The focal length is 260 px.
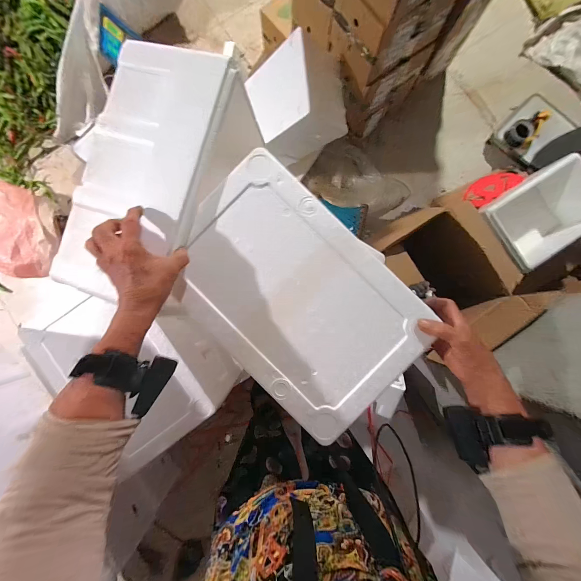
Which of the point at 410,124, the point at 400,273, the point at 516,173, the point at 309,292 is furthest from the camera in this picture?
the point at 410,124

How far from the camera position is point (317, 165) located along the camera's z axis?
114.9 centimetres

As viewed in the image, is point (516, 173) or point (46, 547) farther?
point (516, 173)

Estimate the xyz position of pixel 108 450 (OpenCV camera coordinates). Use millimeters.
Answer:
(-181, 159, 261)

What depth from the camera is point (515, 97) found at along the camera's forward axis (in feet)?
3.360

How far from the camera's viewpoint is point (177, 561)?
3.615 feet

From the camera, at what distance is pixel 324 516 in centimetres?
38.6

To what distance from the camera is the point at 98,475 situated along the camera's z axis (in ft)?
0.821

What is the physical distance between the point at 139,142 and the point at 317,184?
33.04 inches

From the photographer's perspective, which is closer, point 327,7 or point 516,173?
point 327,7

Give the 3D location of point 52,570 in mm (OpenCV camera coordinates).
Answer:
(-174, 204, 192)

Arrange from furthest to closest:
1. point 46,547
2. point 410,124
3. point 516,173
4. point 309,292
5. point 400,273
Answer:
point 410,124, point 516,173, point 400,273, point 309,292, point 46,547

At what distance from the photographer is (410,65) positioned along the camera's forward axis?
34.75 inches

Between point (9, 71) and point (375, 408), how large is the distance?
194.3 cm

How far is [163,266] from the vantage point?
0.338m

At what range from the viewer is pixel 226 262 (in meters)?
0.396

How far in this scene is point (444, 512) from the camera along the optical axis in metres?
0.878

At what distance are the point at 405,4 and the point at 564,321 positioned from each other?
0.831 meters

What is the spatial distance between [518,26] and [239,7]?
1.225 metres

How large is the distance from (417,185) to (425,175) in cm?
5.1

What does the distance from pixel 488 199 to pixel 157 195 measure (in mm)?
1101

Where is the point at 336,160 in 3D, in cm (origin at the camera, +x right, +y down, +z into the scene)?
(19.7, -55.7, 112.6)

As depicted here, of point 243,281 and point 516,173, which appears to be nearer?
point 243,281
